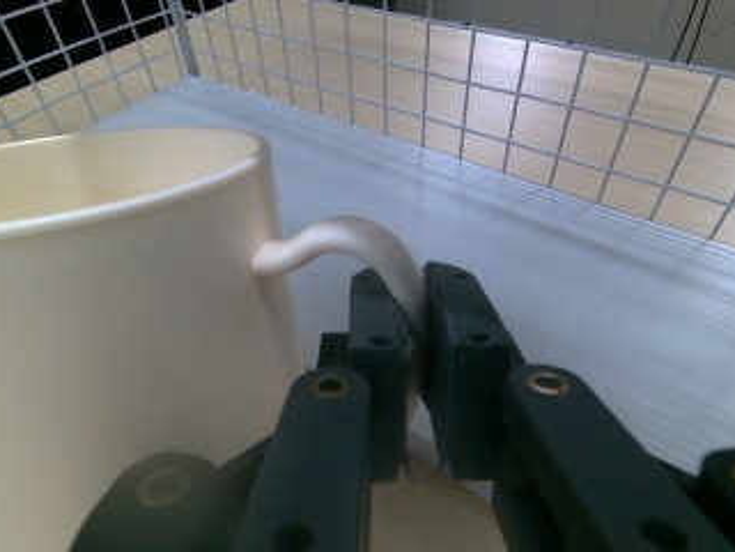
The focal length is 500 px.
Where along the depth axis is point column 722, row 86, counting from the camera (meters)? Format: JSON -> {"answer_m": 0.354}
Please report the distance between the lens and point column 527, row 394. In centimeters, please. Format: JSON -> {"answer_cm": 6.7}
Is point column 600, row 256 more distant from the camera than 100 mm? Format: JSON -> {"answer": true}
